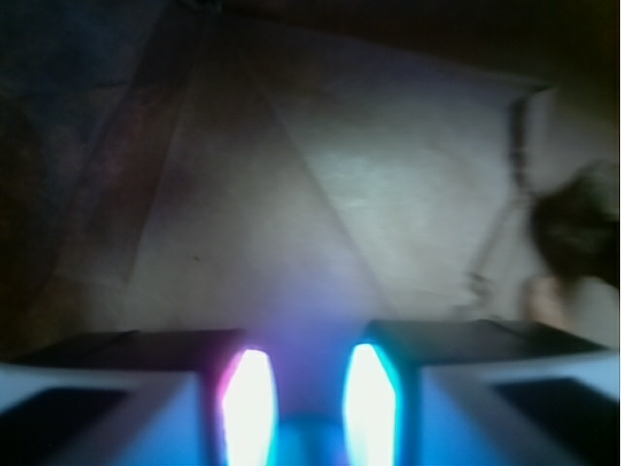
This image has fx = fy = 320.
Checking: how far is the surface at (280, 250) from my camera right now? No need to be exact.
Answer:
About 3 inches
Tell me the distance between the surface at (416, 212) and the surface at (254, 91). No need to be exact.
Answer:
About 2 inches
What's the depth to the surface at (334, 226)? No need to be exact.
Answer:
About 3 inches
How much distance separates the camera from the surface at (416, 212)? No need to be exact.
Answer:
About 3 inches
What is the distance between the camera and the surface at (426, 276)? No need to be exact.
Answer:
About 3 inches
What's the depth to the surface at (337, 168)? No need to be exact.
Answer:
About 3 inches
